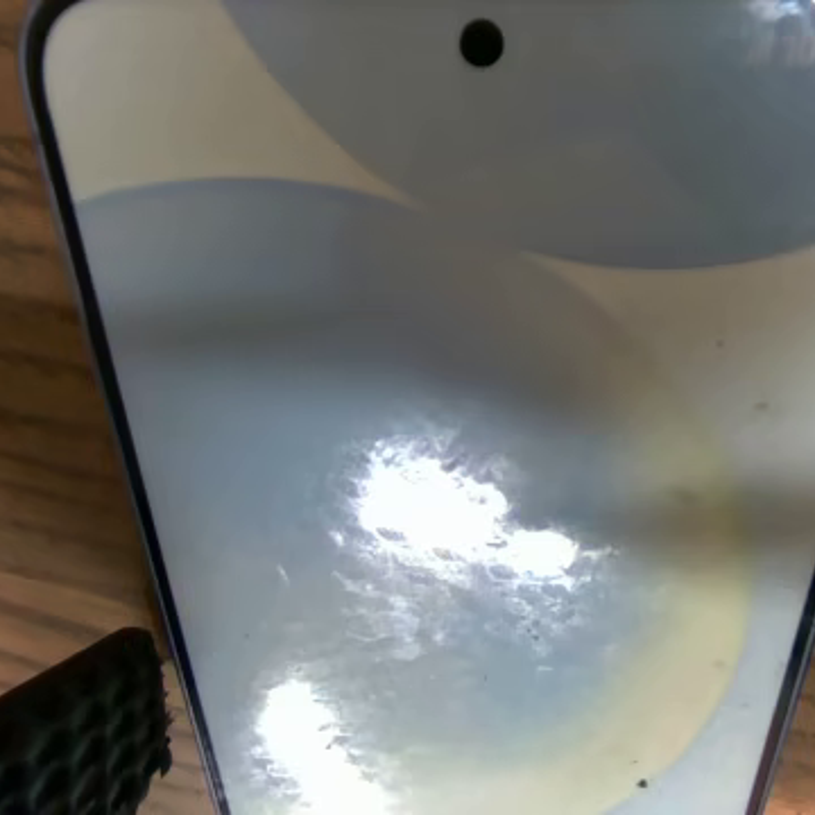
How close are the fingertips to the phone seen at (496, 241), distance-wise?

Approx. 0.056 metres

